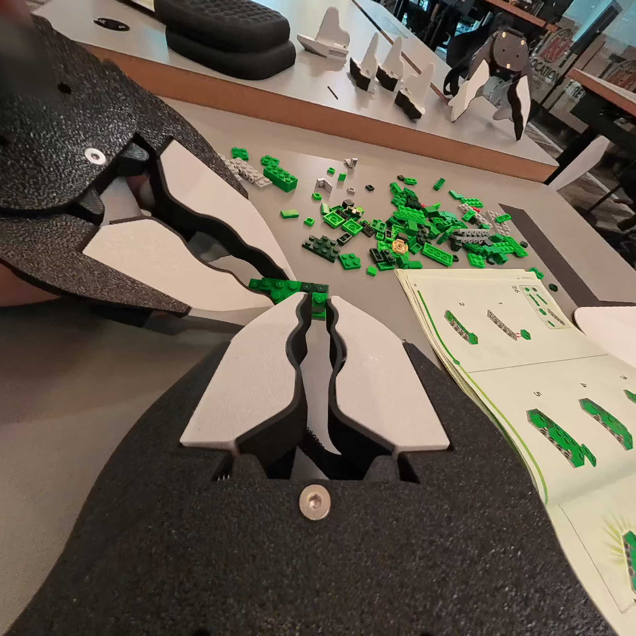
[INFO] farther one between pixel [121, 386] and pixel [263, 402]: Pixel [121, 386]
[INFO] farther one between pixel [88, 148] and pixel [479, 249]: Pixel [479, 249]
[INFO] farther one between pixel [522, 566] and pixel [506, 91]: Pixel [506, 91]
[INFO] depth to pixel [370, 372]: 82 millimeters
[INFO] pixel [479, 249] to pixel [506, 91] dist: 404 millimeters
